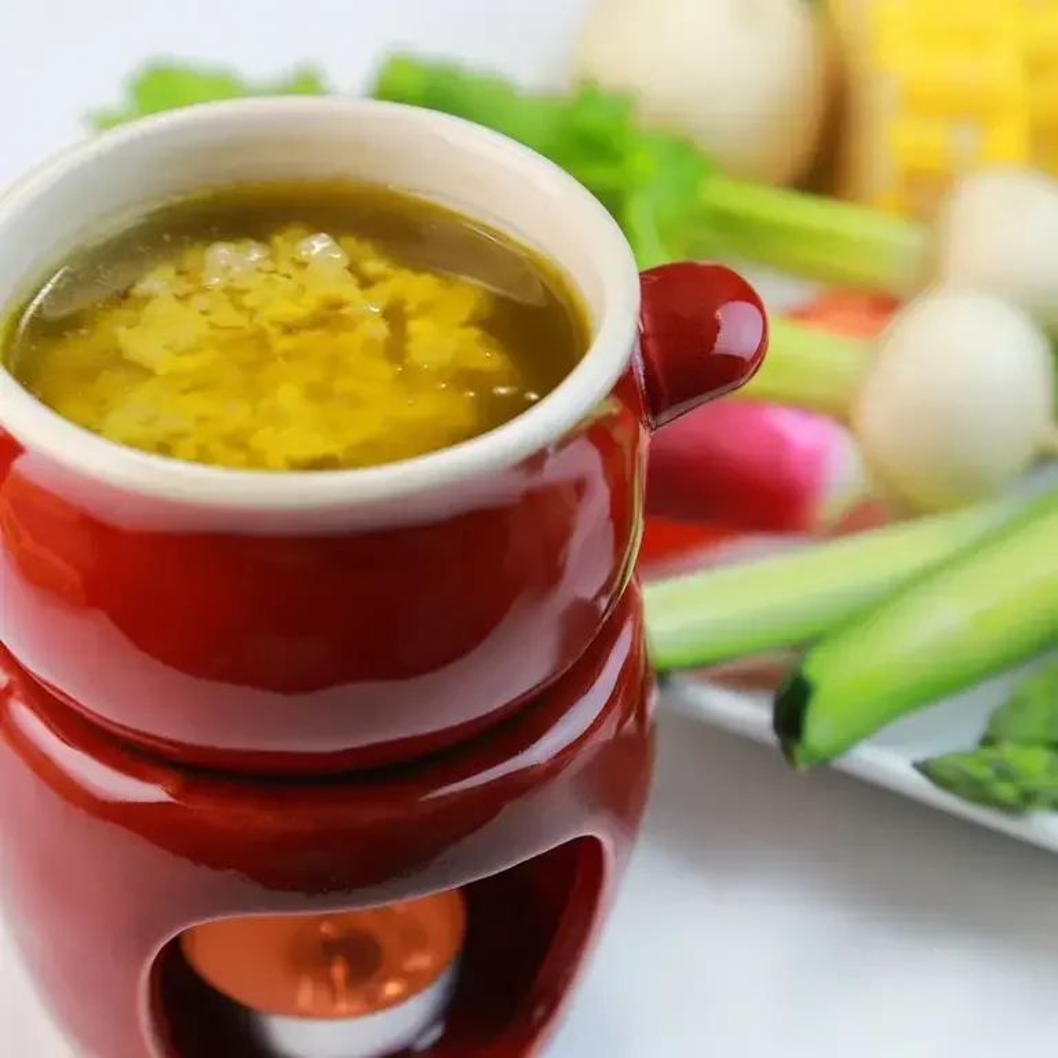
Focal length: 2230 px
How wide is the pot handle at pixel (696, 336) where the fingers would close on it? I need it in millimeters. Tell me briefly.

Close to 22 mm.

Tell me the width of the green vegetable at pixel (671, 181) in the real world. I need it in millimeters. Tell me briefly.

Close to 26 mm.

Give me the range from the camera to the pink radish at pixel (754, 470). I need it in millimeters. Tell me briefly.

Maybe 426 mm.

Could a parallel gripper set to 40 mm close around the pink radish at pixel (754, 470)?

Yes.

